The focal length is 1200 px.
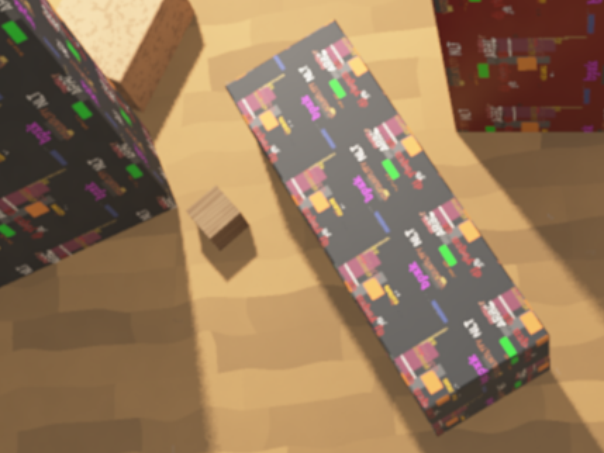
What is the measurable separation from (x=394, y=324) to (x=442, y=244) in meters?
0.045

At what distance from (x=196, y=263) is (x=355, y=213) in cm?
12.5

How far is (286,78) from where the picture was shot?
2.049ft

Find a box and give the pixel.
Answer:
(127,21)

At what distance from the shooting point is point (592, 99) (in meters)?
0.620

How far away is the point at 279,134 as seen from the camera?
61.4 cm

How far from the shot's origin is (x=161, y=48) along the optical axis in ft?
2.328

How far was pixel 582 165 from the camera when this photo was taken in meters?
0.654

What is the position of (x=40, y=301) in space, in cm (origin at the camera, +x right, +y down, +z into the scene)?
(-15.1, 4.4, 69.0)

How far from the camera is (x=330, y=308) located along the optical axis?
654 mm

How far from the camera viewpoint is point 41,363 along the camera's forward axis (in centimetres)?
67.6

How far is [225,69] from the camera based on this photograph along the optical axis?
71.7cm

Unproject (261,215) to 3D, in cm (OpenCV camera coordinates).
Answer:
(-2.3, -0.6, 68.0)
